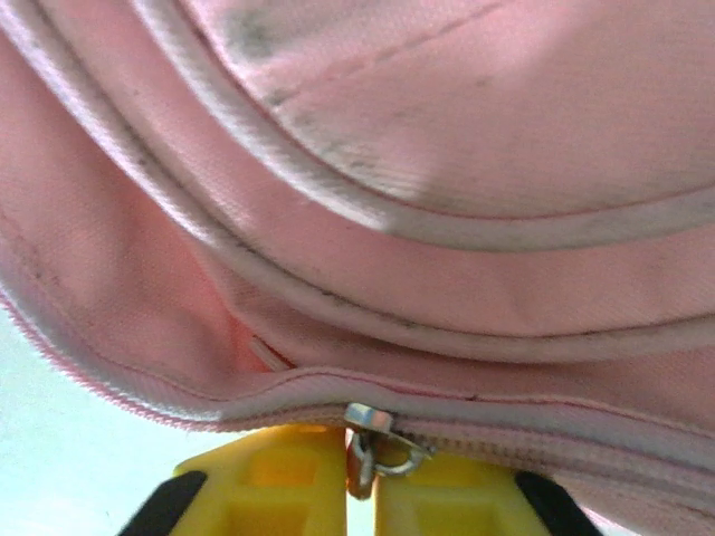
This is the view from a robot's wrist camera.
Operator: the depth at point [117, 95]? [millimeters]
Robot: 72 mm.
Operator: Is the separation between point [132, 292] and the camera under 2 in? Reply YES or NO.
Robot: NO
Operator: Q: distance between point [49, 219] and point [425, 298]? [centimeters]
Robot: Estimated: 6.7 cm.
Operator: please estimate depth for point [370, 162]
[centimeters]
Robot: Somewhere near 6.8 cm.
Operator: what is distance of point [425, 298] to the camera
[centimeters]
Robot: 7.4 cm from the camera.
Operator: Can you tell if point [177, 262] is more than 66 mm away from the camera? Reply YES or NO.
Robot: YES
